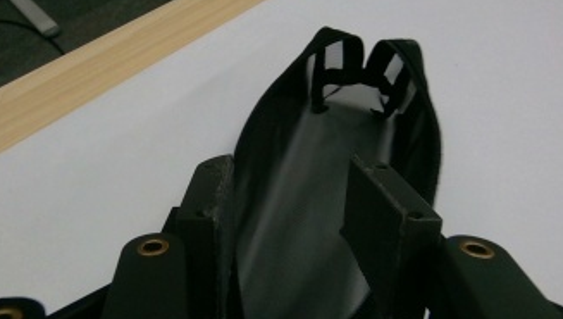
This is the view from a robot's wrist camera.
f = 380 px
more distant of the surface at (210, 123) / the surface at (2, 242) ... surface at (210, 123)
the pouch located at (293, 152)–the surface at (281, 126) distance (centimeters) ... 1.9
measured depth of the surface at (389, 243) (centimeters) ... 8.2
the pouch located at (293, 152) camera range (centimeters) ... 24.6
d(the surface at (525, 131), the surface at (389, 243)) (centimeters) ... 23.8
